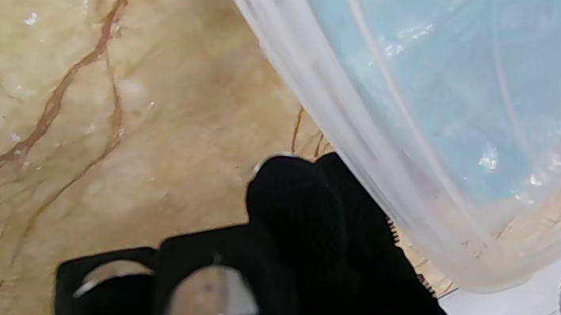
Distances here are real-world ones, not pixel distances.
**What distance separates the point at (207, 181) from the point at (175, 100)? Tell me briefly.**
Close to 42 millimetres.

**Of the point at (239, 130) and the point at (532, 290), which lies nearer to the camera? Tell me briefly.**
It looks like the point at (239, 130) is nearer.

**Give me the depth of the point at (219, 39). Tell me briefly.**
It's roughly 161 millimetres from the lens.

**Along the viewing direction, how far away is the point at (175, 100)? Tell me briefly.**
I'd estimate 171 millimetres.

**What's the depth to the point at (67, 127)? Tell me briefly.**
Roughly 168 millimetres from the viewpoint.

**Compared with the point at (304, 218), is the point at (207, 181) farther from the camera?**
Yes

